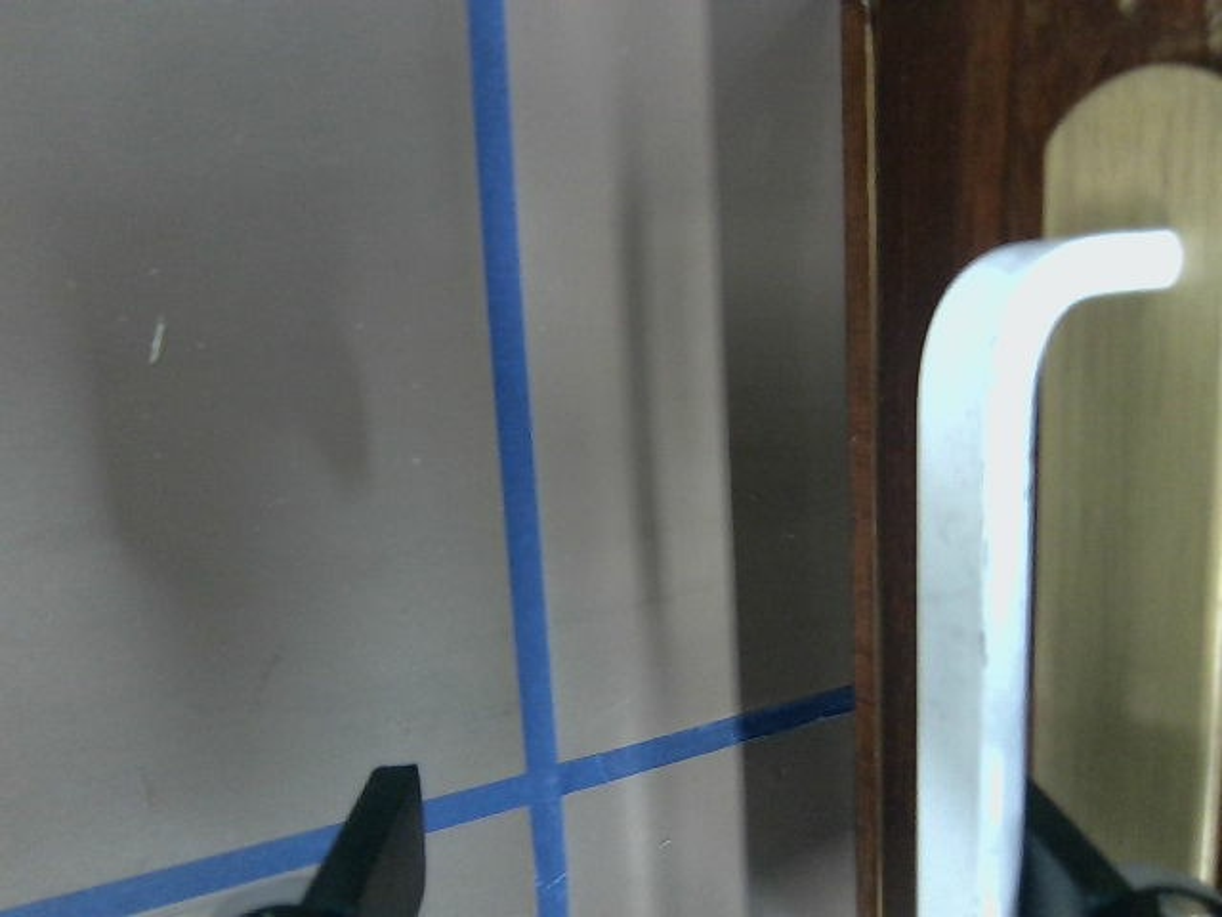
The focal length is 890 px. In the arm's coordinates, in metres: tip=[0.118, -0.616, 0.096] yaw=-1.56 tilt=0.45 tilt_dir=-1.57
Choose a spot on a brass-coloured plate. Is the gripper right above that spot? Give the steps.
Brass-coloured plate: at (1127, 476)
Going straight down, the gripper lands at: (510, 631)
Gap right in the picture ≈ 0.057 m
Gap up in the picture ≈ 0.056 m
Picture right, in the arm's axes = (cos(yaw), sin(yaw)) = (cos(-1.56), sin(-1.56)) = (0.011, -1.000)
Picture up, in the arm's axes = (-sin(yaw), cos(yaw)) = (1.000, 0.011)
Move = gap right × picture right + gap up × picture up = 0.057 × (0.011, -1.000) + 0.056 × (1.000, 0.011) = (0.057, -0.056) m
Target = tip + move = (0.118, -0.616) + (0.057, -0.056) = (0.175, -0.672) m
Distance to move = √(0.057² + (-0.056)²) = 0.080 m
Lined up (within 0.02 m)? 0.080 ≥ 0.02, so no
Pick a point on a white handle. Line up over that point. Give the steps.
White handle: at (976, 574)
Going straight down, the gripper lands at: (510, 631)
Gap right in the picture ≈ 0.022 m
Gap up in the picture ≈ 0.045 m
Picture right, in the arm's axes = (cos(yaw), sin(yaw)) = (cos(-1.56), sin(-1.56)) = (0.011, -1.000)
Picture up, in the arm's axes = (-sin(yaw), cos(yaw)) = (1.000, 0.011)
Move = gap right × picture right + gap up × picture up = 0.022 × (0.011, -1.000) + 0.045 × (1.000, 0.011) = (0.045, -0.022) m
Target = tip + move = (0.118, -0.616) + (0.045, -0.022) = (0.163, -0.638) m
Distance to move = √(0.045² + (-0.022)²) = 0.050 m
Lined up before the move (within 0.02 m)? 0.050 ≥ 0.02, so no
